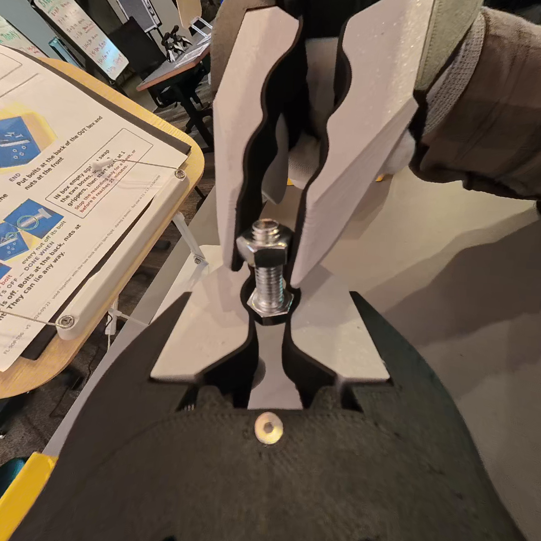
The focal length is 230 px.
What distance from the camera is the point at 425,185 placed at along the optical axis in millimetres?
345

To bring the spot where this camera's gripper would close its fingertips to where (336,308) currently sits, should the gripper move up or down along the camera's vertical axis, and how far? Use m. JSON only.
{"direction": "down", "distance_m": 0.025}

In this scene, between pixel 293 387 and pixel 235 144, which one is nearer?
pixel 235 144

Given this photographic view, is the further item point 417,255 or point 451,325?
point 417,255

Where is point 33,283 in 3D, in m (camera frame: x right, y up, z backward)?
(-0.218, -0.012, -0.209)

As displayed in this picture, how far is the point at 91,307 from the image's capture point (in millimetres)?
210

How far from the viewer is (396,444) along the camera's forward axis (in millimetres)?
46

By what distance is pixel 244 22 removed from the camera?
87 millimetres

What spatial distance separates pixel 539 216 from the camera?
263 millimetres

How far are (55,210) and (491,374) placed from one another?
453 mm

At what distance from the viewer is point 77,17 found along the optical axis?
3.480 feet

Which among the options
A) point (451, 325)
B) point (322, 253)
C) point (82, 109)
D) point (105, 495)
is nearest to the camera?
point (105, 495)

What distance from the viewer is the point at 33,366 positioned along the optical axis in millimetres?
197

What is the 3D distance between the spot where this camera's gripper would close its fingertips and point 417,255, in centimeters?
24.2

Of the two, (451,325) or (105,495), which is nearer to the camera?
(105,495)

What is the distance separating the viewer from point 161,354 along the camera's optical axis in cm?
6.8

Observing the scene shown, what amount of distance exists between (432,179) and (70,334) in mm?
363

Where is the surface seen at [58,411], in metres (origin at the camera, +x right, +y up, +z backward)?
(-1.259, -0.837, -1.347)

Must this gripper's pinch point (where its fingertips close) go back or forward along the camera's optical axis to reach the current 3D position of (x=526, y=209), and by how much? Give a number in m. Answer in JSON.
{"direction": "forward", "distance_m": 0.130}

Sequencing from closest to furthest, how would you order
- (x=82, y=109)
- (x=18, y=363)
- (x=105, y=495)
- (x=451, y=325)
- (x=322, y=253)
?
(x=105, y=495)
(x=322, y=253)
(x=18, y=363)
(x=451, y=325)
(x=82, y=109)

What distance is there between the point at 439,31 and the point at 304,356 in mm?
105

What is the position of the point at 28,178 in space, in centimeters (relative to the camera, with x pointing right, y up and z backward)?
(-24.7, 9.4, -23.2)

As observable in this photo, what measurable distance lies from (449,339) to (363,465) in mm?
257

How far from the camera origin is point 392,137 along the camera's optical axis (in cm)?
6.6

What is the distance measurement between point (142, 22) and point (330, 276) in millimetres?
3868

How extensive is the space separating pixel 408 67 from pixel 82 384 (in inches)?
75.40

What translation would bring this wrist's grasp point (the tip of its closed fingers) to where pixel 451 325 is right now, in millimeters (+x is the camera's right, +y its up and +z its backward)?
(192, -69, -98)
